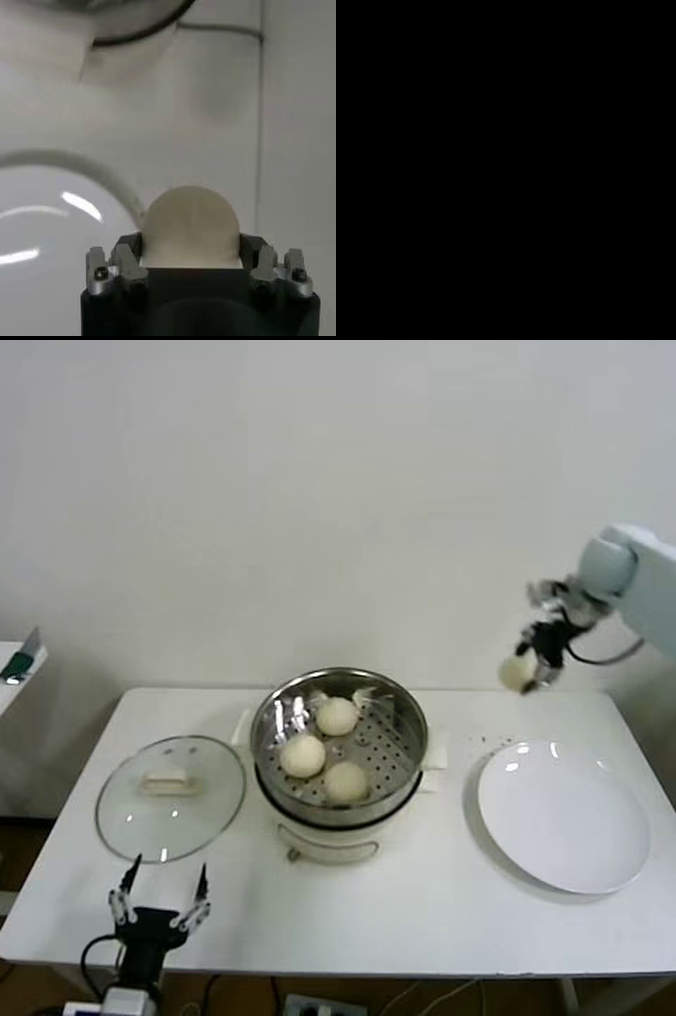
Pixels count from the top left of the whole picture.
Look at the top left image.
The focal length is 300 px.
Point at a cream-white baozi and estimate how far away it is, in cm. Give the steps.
Location: (190, 225)
Opposite edges: (142, 227), (238, 227)
Apparent span = 238 - 142 = 96 px
Actual span ~ 7.0 cm
Distance from the camera = focal length * actual span / apparent span = 300 * 7.0 / 96 = 21.9 cm
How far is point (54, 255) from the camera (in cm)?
41.4
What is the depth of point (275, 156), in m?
0.50
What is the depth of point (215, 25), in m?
0.49
